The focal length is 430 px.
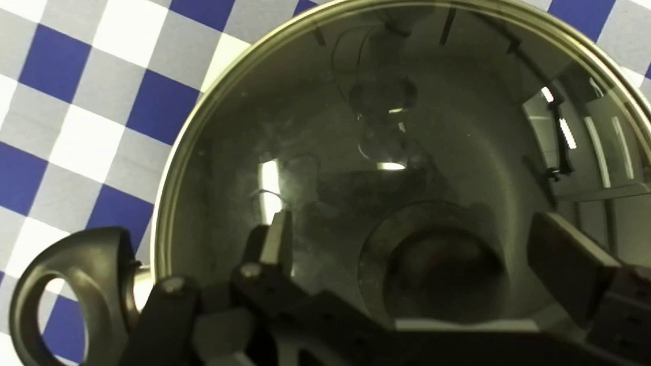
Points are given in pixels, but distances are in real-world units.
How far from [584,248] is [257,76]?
154mm

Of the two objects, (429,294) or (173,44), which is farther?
(173,44)

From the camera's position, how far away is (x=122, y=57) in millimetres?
301

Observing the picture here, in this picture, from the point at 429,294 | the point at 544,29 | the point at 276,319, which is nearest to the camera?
the point at 276,319

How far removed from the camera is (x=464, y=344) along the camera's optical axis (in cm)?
9.2

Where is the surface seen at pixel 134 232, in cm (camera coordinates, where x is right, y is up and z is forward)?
(-13.7, -3.5, 31.0)

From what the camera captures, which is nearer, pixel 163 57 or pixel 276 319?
pixel 276 319

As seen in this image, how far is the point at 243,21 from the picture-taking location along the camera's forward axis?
0.296 metres

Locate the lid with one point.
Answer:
(415, 183)

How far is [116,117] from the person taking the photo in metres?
0.304

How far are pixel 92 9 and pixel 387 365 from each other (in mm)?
318

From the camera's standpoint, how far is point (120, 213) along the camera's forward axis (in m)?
0.309

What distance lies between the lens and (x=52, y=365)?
0.208m

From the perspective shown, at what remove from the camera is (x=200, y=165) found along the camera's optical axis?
21.5 centimetres

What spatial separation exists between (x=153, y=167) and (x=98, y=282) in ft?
0.388

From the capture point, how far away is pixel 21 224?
311 mm

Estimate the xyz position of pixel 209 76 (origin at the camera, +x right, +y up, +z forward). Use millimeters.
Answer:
(-81, 74, 300)

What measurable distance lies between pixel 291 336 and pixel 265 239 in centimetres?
4.8
